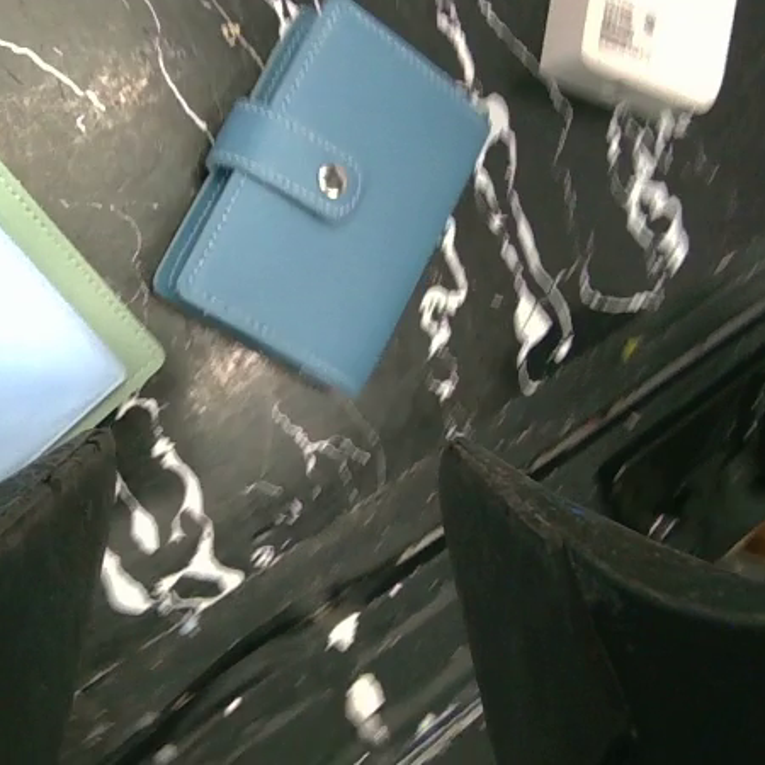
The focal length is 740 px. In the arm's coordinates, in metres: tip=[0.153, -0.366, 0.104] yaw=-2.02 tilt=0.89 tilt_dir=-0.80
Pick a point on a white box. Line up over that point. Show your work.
White box: pixel (641, 0)
Spot straight below the gripper: (162, 404)
Gap right in the picture ≈ 0.169 m
Gap up in the picture ≈ 0.144 m
Picture right, in the arm's axes = (cos(yaw), sin(yaw)) = (cos(-2.02), sin(-2.02)) = (-0.434, -0.901)
Picture up, in the arm's axes = (-sin(yaw), cos(yaw)) = (0.901, -0.434)
Move = gap right × picture right + gap up × picture up = 0.169 × (-0.434, -0.901) + 0.144 × (0.901, -0.434) = (0.056, -0.215) m
Target = tip + move = (0.153, -0.366) + (0.056, -0.215) = (0.209, -0.581) m
Length of the move = √(0.056² + (-0.215)²) = 0.222 m
Lined up already (within 0.02 m)? 0.222 ≥ 0.02, so no
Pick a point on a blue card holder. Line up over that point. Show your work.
Blue card holder: pixel (351, 140)
Spot straight below the gripper: (162, 404)
Gap right in the picture ≈ 0.052 m
Gap up in the picture ≈ 0.082 m
Picture right, in the arm's axes = (cos(yaw), sin(yaw)) = (cos(-2.02), sin(-2.02)) = (-0.434, -0.901)
Picture up, in the arm's axes = (-sin(yaw), cos(yaw)) = (0.901, -0.434)
Move = gap right × picture right + gap up × picture up = 0.052 × (-0.434, -0.901) + 0.082 × (0.901, -0.434) = (0.051, -0.082) m
Target = tip + move = (0.153, -0.366) + (0.051, -0.082) = (0.204, -0.448) m
Length of the move = √(0.051² + (-0.082)²) = 0.097 m
Lined up already (within 0.02 m)? 0.097 ≥ 0.02, so no
